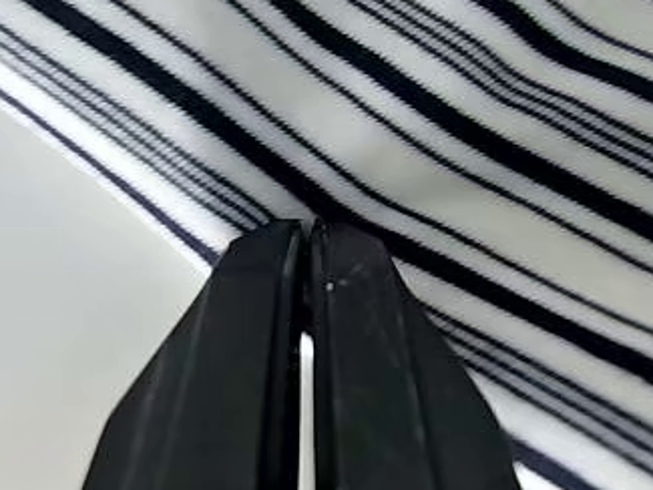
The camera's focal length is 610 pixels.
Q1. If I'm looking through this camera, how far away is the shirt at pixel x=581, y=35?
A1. About 9.9 cm

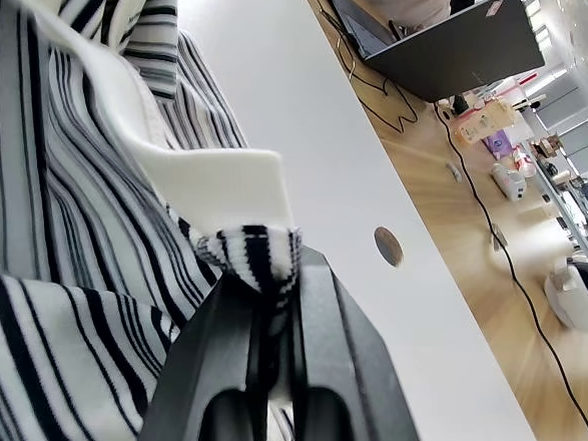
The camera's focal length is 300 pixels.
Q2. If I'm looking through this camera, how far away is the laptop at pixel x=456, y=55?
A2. About 60.5 cm

